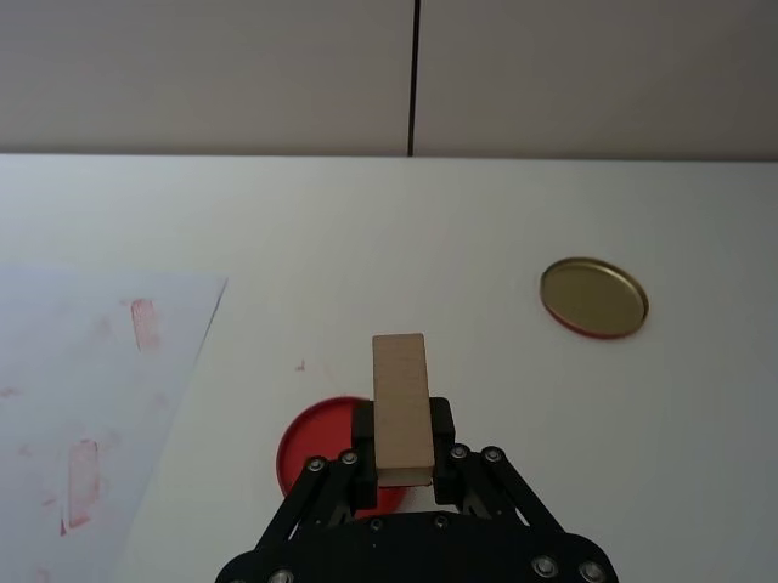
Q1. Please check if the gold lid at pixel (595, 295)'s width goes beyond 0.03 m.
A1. Yes

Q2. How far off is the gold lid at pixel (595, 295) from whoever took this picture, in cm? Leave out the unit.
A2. 30.8

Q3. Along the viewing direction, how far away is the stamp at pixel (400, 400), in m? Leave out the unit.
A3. 0.157

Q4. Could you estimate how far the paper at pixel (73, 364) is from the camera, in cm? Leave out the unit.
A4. 26.9

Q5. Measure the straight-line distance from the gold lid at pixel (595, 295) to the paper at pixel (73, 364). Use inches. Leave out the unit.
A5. 12.5

